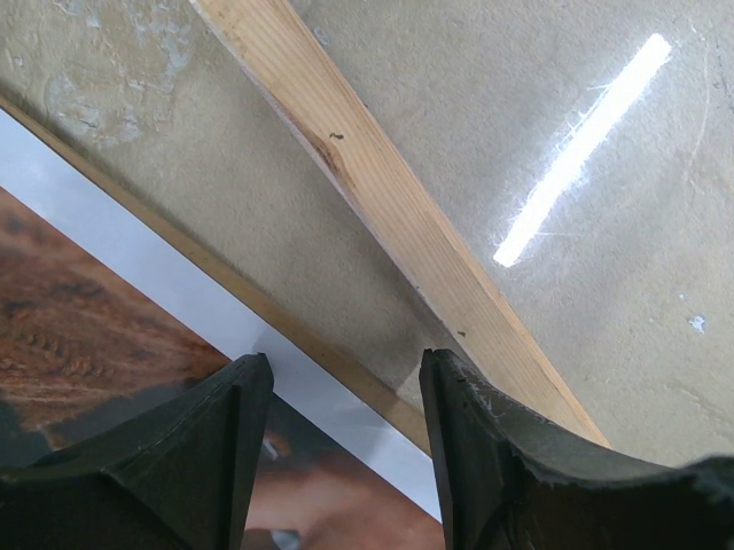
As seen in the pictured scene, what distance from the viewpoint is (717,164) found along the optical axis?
0.514 feet

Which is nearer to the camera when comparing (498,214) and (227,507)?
(227,507)

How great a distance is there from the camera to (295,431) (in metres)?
0.16

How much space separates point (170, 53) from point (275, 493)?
135 millimetres

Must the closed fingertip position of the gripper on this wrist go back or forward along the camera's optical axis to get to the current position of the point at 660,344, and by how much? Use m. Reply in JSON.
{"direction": "forward", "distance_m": 0.022}

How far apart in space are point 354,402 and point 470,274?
0.186 ft

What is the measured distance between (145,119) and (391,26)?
7.1 centimetres

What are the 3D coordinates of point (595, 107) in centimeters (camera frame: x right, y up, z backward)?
(6.9, 5.1, -14.7)

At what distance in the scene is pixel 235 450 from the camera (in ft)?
0.37

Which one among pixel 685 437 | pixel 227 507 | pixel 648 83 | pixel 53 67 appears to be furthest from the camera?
pixel 685 437

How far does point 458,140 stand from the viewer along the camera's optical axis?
0.473 feet

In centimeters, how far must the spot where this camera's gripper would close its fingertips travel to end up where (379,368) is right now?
1.5

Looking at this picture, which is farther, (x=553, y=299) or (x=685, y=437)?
(x=685, y=437)

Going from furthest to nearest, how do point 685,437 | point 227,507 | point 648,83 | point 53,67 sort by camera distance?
point 685,437 → point 648,83 → point 53,67 → point 227,507

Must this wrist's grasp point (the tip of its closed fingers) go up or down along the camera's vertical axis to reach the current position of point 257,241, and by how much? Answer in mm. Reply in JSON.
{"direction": "up", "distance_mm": 36}

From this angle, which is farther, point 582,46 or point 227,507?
point 582,46

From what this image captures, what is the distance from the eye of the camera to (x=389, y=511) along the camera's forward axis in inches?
6.61

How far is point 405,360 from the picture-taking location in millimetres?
159

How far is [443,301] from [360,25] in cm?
7.9

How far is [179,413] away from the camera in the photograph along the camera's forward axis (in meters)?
0.09

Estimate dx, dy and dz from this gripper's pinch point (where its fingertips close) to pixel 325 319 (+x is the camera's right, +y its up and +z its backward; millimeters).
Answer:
(-7, 13, -4)

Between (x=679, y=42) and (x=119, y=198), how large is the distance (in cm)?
16.8

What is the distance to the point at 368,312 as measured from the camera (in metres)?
0.15

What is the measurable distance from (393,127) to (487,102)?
0.094 ft

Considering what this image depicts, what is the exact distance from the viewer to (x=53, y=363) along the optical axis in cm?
14.1

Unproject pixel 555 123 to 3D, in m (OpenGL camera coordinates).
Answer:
(0.056, 0.045, -0.147)

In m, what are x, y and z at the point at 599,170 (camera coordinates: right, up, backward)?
(0.072, 0.033, -0.152)
